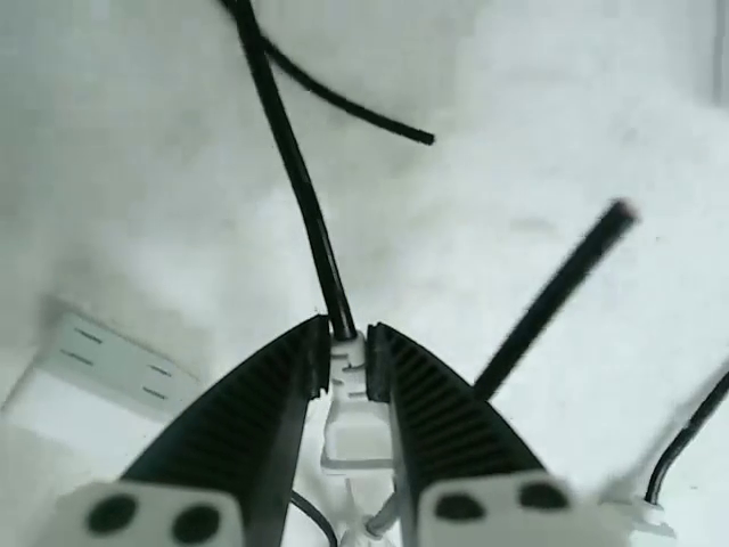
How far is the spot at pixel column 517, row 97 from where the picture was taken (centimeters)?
14.9cm
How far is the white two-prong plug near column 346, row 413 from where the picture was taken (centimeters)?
13.0cm
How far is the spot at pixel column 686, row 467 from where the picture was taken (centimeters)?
20.3cm
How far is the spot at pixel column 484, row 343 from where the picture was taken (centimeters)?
17.3cm
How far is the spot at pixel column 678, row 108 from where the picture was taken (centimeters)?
15.8cm
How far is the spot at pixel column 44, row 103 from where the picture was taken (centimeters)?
13.1cm
